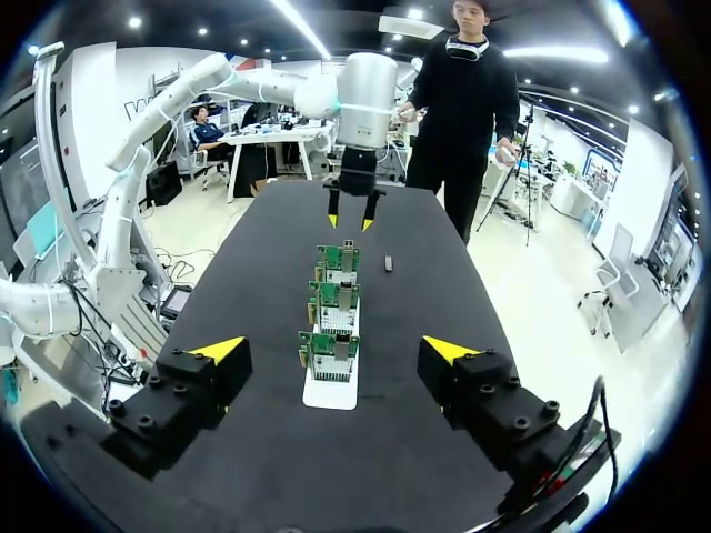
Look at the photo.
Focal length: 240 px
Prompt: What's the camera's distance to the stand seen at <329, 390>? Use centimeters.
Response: 31 cm.

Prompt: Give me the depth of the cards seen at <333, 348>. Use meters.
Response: 0.24 m.

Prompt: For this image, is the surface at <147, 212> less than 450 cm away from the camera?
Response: Yes.

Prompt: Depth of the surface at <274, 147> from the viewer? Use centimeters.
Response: 271 cm.

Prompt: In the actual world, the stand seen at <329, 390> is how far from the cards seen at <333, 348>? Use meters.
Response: 0.12 m.

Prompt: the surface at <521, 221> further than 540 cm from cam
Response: No.

